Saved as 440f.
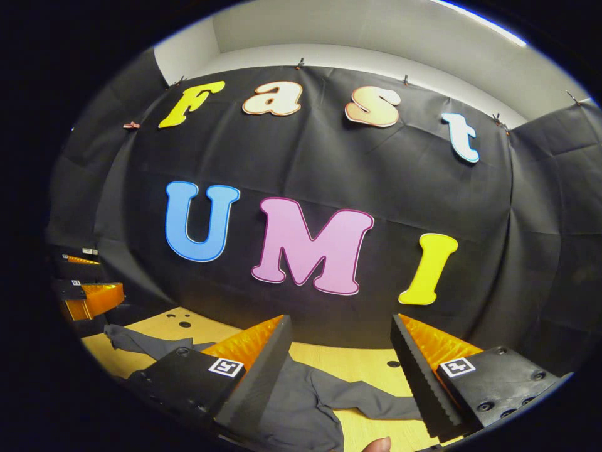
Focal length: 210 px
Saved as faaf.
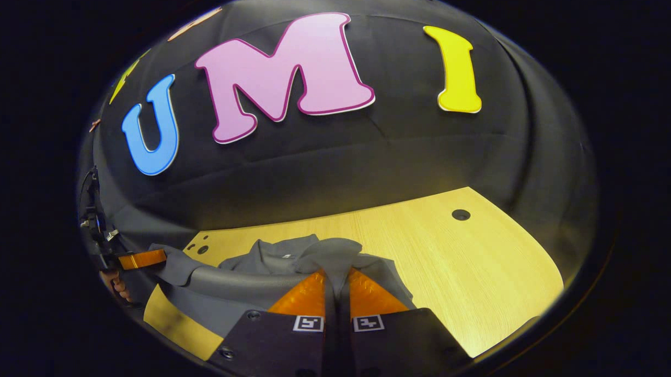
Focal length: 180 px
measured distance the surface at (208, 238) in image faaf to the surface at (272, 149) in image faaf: 52 cm.
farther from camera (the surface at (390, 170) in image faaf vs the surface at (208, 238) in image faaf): The surface at (208, 238) in image faaf.
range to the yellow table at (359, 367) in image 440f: 53 cm.
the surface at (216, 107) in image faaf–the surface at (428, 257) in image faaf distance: 59 cm.
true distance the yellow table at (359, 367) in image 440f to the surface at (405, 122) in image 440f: 107 cm.
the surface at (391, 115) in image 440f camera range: 63 cm.
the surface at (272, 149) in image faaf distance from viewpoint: 37 cm.
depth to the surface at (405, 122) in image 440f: 61 cm.
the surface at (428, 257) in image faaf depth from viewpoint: 30 cm.
